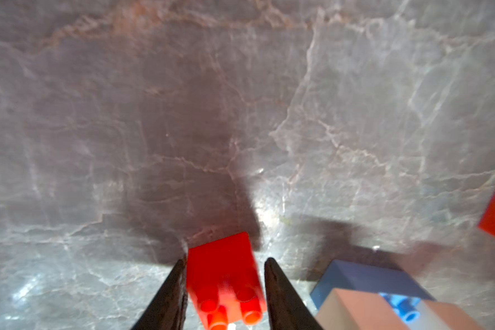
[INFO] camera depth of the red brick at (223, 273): 0.08 m
